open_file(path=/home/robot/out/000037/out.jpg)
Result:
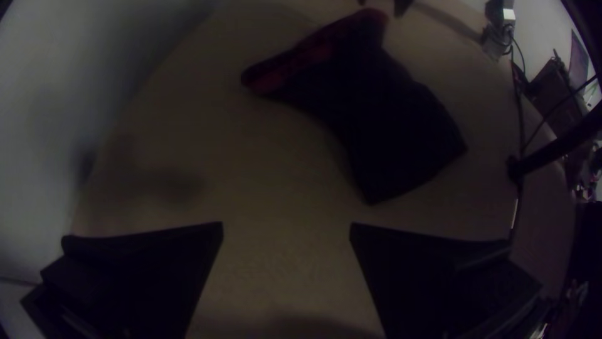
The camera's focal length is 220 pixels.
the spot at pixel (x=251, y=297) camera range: 235mm
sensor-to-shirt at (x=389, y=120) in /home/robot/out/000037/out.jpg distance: 260mm
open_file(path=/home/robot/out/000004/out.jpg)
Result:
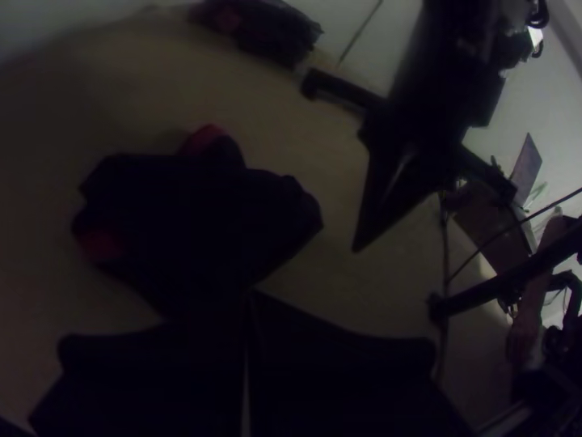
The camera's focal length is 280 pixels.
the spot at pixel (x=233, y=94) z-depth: 382mm
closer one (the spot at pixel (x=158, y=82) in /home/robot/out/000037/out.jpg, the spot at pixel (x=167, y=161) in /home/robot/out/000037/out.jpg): The spot at pixel (x=167, y=161) in /home/robot/out/000037/out.jpg
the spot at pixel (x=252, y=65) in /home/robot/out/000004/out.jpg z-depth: 461mm
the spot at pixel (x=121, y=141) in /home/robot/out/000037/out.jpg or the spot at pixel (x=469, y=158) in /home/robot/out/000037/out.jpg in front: The spot at pixel (x=469, y=158) in /home/robot/out/000037/out.jpg
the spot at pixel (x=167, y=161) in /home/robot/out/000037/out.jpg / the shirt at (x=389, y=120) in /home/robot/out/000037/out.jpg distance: 337mm
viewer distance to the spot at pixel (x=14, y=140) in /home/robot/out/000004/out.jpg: 180mm
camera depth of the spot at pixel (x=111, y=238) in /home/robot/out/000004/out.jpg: 174mm
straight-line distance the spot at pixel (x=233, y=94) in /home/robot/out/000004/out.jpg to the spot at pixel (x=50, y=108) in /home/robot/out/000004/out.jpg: 260mm
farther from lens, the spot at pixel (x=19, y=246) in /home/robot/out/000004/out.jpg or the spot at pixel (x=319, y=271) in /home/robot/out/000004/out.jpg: The spot at pixel (x=319, y=271) in /home/robot/out/000004/out.jpg
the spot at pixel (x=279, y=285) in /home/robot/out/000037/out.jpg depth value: 235mm
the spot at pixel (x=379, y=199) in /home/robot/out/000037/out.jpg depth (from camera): 242mm
